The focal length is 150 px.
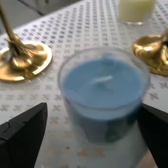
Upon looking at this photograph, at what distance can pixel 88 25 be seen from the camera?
0.723 feet

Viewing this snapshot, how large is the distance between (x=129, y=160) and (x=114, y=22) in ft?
0.63

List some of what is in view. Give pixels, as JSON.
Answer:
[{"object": "glass jar", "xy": [102, 100]}]

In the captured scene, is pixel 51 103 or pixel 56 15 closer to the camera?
pixel 51 103

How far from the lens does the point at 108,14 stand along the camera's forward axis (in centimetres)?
24.2

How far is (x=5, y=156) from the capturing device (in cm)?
5.6

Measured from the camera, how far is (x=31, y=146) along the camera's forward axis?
0.259 ft

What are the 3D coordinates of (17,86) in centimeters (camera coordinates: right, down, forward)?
(-6.5, 0.2, 14.2)

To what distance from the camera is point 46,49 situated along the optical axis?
180 mm

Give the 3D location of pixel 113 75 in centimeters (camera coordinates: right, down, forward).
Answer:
(1.9, -0.5, 9.7)

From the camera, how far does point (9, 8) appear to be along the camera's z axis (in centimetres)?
309.6

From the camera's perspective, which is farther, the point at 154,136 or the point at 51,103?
the point at 51,103

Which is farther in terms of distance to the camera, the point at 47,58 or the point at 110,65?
the point at 47,58

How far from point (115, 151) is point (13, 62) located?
135 millimetres

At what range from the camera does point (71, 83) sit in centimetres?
9.2

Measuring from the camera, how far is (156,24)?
0.21 m
